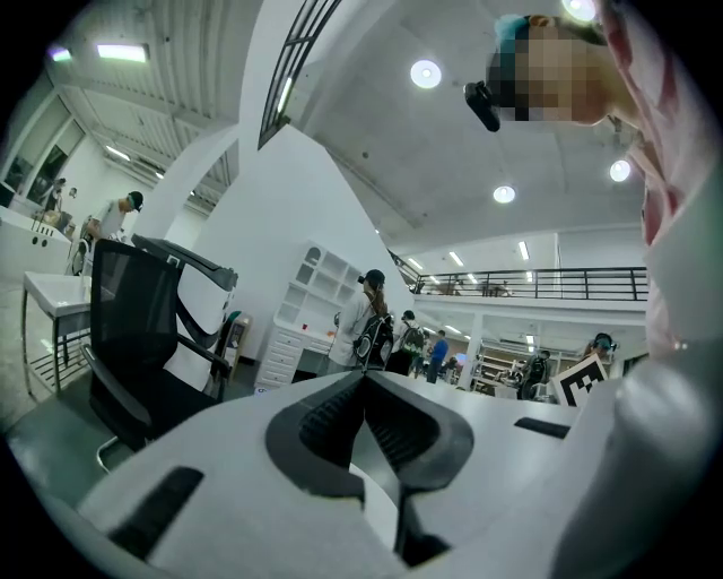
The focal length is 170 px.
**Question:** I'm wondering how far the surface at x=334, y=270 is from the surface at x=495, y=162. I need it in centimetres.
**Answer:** 511cm

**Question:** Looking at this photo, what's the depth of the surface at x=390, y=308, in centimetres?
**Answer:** 325cm

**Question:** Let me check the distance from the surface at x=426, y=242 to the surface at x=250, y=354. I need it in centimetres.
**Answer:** 699cm

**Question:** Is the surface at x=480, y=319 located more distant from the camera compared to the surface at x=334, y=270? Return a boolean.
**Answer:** true

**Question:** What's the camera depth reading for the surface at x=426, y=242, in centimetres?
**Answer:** 675cm

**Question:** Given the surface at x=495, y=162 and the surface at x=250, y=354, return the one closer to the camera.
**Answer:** the surface at x=250, y=354

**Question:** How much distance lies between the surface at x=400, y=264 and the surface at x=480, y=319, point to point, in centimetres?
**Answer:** 321cm

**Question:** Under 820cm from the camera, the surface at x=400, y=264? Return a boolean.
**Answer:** true

